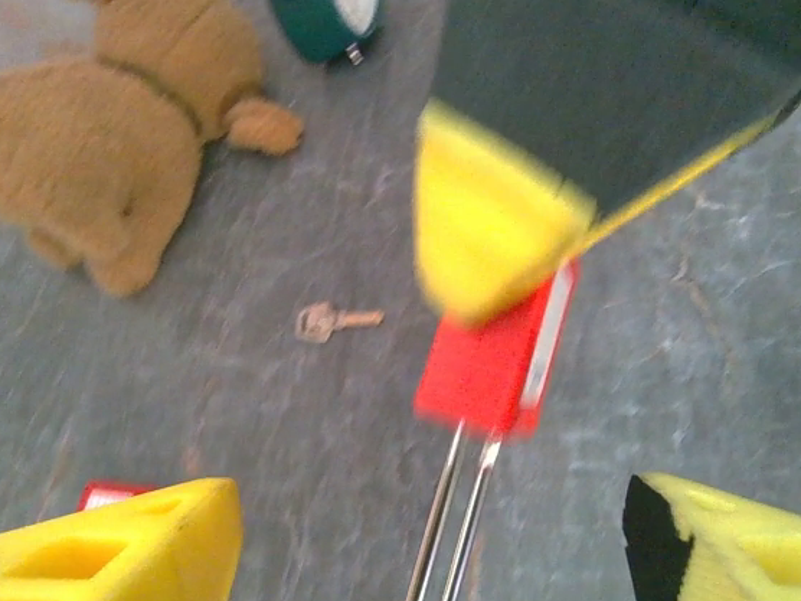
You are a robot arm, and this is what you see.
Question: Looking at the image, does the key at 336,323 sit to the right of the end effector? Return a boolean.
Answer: False

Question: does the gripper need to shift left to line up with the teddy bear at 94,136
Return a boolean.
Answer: True

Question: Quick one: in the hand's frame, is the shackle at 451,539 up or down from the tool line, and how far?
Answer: Down 13.5 centimeters

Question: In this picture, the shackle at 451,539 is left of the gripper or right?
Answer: Right

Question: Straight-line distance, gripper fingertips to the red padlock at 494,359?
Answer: 3.1 centimeters

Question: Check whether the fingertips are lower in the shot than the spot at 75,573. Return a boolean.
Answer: False

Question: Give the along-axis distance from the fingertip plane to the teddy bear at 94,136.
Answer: 27.3 centimeters

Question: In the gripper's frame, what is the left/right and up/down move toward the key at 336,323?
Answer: Left 5.2 centimeters; down 8.5 centimeters

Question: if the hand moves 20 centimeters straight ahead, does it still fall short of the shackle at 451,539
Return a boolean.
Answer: False

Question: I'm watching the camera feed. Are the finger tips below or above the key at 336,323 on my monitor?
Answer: Below

